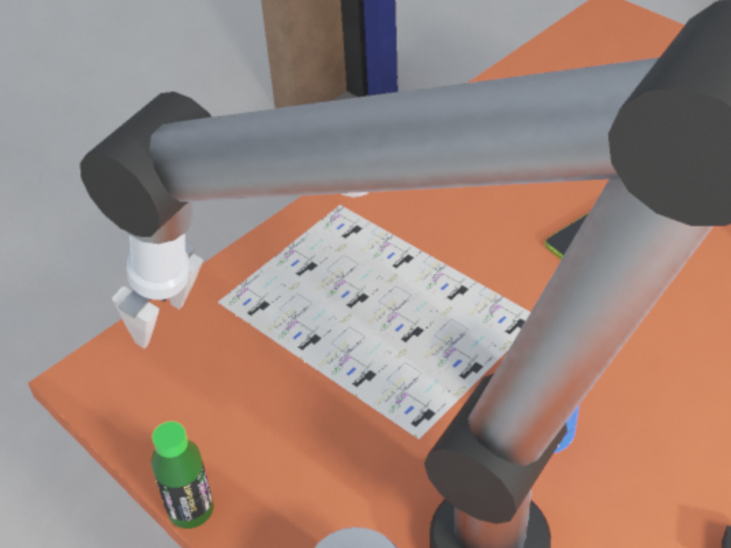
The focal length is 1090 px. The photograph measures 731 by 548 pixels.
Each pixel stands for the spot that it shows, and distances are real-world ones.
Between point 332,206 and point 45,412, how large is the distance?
83.5 cm

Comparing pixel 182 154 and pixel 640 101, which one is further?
pixel 182 154

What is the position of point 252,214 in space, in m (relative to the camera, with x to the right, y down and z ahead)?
(-0.233, -0.123, 2.240)

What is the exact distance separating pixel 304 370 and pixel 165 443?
9.49 inches

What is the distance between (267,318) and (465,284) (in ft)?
0.75

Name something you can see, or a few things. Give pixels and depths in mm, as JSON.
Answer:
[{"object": "bottle", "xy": [180, 476], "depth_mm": 976}]

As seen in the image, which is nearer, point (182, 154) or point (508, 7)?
point (182, 154)

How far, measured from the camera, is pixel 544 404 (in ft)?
2.51

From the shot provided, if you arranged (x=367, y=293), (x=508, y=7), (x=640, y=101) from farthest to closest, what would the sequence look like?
1. (x=508, y=7)
2. (x=367, y=293)
3. (x=640, y=101)

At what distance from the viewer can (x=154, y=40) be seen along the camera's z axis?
270.7 cm

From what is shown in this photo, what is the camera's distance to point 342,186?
0.72m

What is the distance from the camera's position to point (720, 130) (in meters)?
0.52

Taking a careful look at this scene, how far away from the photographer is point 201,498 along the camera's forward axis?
1.01m

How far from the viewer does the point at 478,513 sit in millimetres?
882

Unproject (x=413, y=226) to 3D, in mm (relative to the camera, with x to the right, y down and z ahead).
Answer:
(58, -57, 1314)

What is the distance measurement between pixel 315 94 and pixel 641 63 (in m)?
1.90

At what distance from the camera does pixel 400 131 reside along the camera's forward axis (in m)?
0.67

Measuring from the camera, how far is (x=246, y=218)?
7.323 ft
